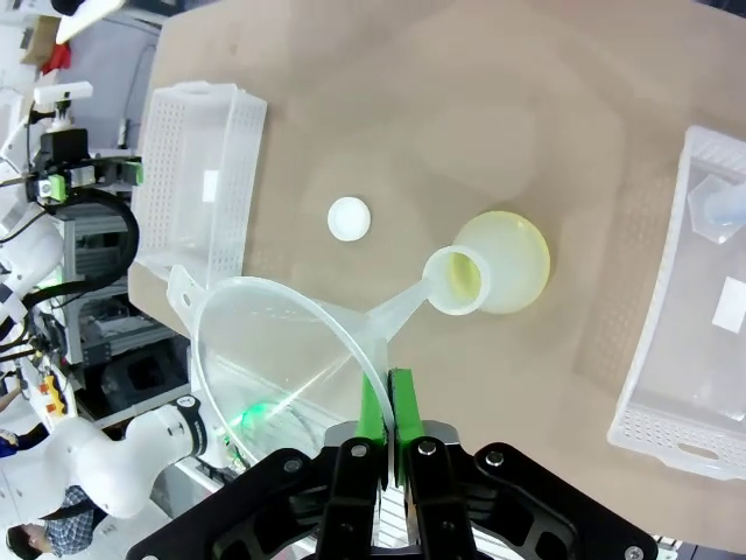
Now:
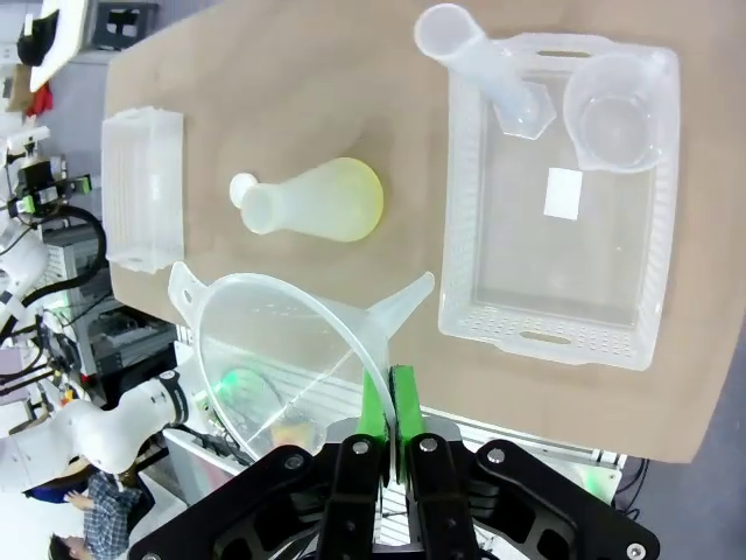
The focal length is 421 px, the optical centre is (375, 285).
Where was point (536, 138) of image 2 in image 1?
[721, 242]
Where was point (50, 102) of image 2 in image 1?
[68, 60]
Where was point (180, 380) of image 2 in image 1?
[200, 410]
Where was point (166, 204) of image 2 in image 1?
[230, 212]
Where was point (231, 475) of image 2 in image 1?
hidden
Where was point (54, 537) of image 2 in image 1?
[12, 528]
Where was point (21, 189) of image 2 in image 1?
[44, 161]
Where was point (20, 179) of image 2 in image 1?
[43, 146]
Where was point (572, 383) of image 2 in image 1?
[689, 485]
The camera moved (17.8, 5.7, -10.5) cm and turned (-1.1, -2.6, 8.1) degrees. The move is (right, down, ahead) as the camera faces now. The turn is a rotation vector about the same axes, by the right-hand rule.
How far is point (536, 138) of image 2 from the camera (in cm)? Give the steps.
In image 1: (721, 242)
Lens distortion: too large to triangulate
Depth ≈ 40.5 cm
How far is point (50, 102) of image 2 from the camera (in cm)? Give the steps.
In image 1: (68, 60)
Lens distortion: too large to triangulate
Depth ≈ 280.5 cm
